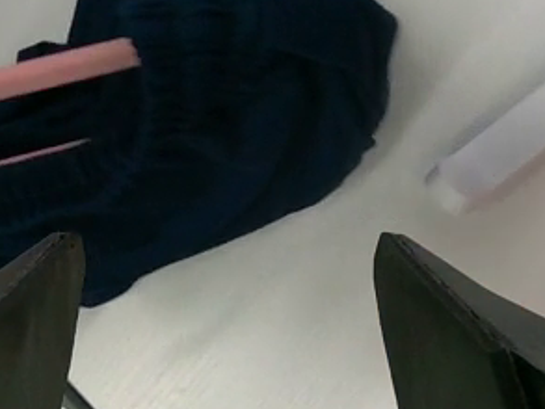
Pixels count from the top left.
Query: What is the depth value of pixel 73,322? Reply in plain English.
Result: The depth at pixel 73,322 is 0.140m.
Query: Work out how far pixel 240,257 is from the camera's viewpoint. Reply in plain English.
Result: In camera coordinates, pixel 240,257 has a depth of 0.447m.
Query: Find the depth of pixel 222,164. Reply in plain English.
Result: The camera sees pixel 222,164 at a depth of 0.247m.
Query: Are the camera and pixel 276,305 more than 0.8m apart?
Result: No
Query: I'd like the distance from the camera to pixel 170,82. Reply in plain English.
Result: From the viewpoint of this photo, pixel 170,82 is 0.215m away.
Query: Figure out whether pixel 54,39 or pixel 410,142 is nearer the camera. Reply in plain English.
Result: Between pixel 410,142 and pixel 54,39, the one that comes first in depth is pixel 410,142.
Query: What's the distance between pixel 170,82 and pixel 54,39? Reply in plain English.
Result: The distance separating pixel 170,82 and pixel 54,39 is roughly 0.333m.
